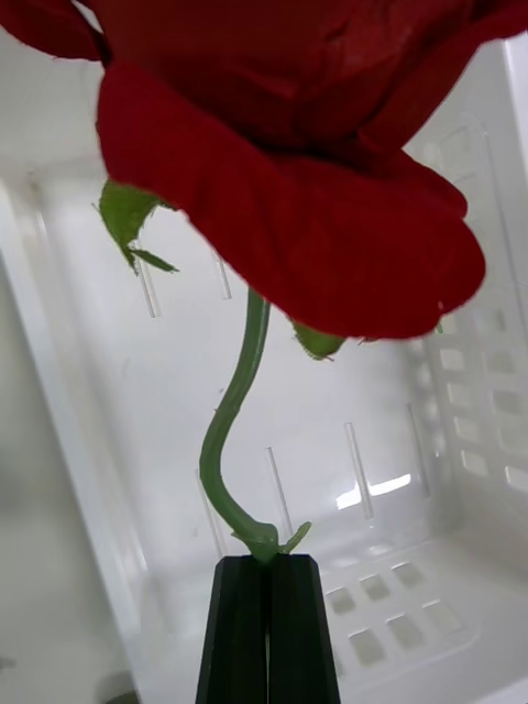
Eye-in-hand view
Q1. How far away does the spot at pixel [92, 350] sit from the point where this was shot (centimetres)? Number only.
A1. 27

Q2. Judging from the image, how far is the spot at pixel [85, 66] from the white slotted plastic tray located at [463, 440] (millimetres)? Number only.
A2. 349

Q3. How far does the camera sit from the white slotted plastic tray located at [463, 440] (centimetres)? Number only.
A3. 30

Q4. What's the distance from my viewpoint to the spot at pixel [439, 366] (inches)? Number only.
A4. 12

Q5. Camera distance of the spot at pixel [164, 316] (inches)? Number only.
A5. 11

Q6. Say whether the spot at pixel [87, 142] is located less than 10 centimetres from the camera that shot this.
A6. Nope

